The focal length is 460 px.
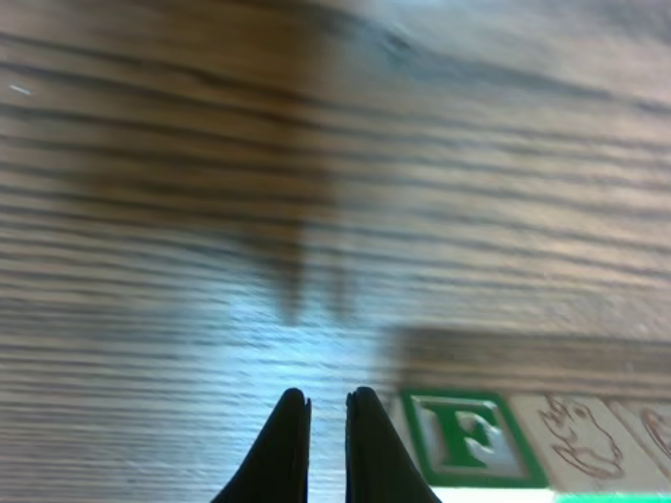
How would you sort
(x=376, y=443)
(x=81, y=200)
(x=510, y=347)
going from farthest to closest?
1. (x=510, y=347)
2. (x=81, y=200)
3. (x=376, y=443)

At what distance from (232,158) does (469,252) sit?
0.056m

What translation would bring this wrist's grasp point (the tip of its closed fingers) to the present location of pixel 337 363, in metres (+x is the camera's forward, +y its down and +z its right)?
(0.020, -0.005, 0.004)

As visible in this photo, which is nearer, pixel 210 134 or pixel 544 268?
pixel 210 134

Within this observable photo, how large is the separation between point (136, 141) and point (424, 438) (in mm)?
91

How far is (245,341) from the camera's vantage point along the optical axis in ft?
0.360

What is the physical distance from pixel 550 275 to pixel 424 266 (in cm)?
3.1

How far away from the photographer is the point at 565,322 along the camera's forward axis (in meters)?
0.116

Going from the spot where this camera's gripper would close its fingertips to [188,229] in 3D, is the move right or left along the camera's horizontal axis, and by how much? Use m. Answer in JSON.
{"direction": "left", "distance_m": 0.027}

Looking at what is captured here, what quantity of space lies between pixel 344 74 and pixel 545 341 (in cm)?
8.4

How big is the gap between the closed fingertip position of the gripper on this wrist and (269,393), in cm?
2.7

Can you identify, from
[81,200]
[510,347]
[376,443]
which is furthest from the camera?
[510,347]

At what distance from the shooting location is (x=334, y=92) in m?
0.086

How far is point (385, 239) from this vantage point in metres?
0.101

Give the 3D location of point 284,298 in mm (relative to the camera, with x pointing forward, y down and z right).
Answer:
(105, 11, -12)

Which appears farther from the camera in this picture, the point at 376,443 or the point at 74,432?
the point at 74,432

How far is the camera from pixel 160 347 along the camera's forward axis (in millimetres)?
108

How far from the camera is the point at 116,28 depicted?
7.7cm

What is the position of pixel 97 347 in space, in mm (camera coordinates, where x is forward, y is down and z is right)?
(107, 23, -57)

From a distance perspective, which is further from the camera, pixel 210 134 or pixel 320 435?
pixel 320 435

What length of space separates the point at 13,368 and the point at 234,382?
5.4 cm

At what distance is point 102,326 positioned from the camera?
10.4 cm

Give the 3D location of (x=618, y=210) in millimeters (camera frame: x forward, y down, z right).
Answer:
(102, -9, 63)

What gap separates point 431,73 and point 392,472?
0.225ft

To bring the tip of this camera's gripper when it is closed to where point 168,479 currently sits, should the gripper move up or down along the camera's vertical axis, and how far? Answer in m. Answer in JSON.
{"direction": "down", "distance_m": 0.033}

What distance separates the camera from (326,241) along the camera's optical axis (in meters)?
0.099

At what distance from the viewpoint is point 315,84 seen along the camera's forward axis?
0.085 m
